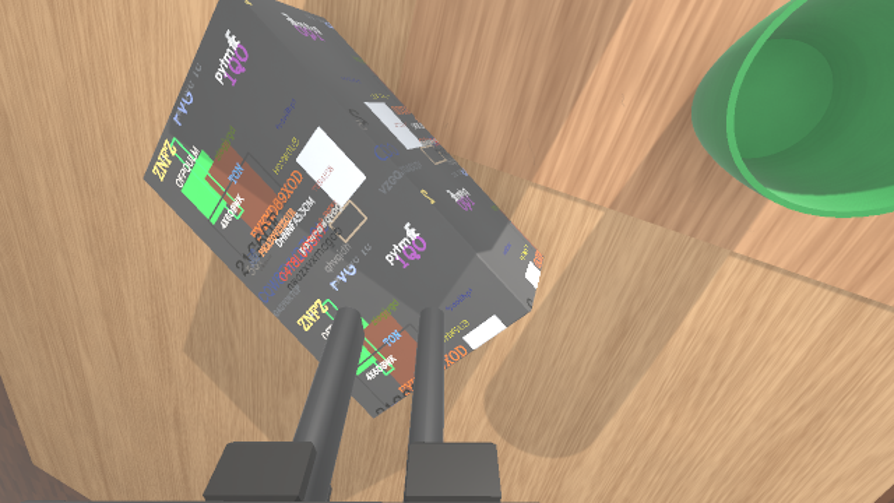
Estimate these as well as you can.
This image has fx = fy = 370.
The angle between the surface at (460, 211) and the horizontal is 90°.
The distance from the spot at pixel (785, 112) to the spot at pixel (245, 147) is 29.4 centimeters.
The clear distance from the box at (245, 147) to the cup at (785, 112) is 10.4 centimeters.
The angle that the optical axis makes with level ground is 63°.
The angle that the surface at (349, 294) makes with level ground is 0°.
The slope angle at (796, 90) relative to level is 0°.
